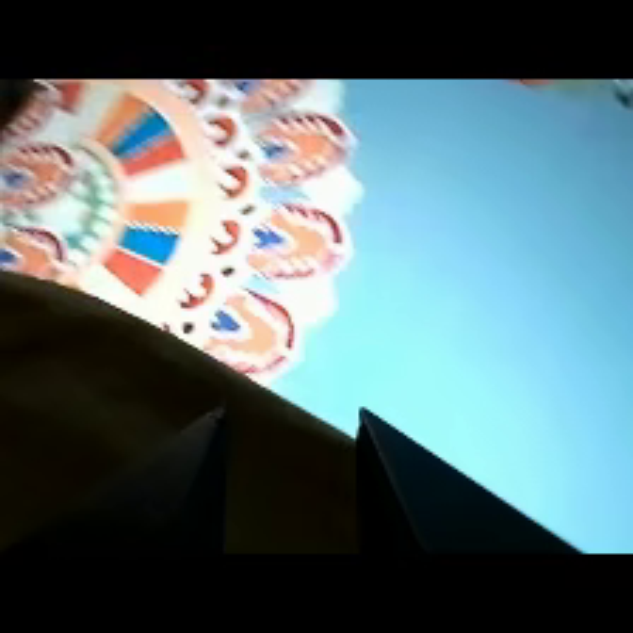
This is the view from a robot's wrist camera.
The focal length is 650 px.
The distance between the lens and the point at [108, 190] is 19.3 inches.
The distance between the lens and the point at [521, 148] is 18.5 inches.
The distance between the lens and the point at [603, 380] is 17.0 inches.
The distance between the lens and the point at [343, 413] is 17.4 inches.
